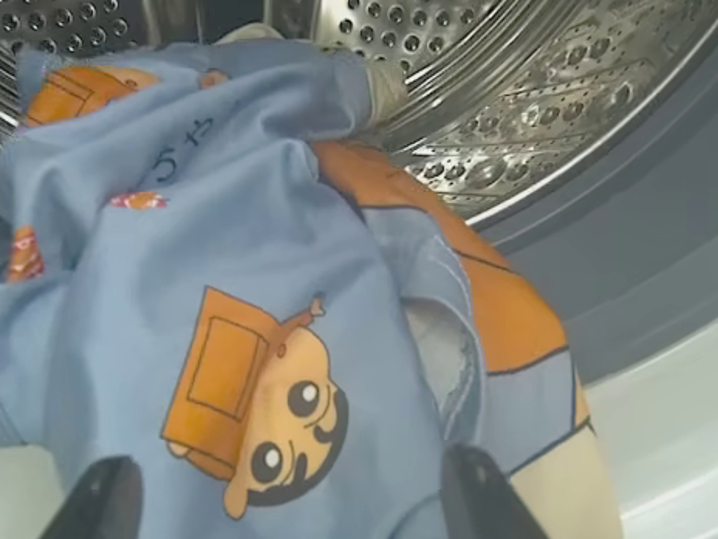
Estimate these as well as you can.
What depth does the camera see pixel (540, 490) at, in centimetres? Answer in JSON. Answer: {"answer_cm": 18}
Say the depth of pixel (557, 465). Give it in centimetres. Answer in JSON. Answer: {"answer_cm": 19}
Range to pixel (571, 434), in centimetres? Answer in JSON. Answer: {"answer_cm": 19}
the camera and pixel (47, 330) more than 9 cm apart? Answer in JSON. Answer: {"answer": true}
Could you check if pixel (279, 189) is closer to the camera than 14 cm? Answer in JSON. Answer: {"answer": false}
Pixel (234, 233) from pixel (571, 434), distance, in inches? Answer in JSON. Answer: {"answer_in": 4}
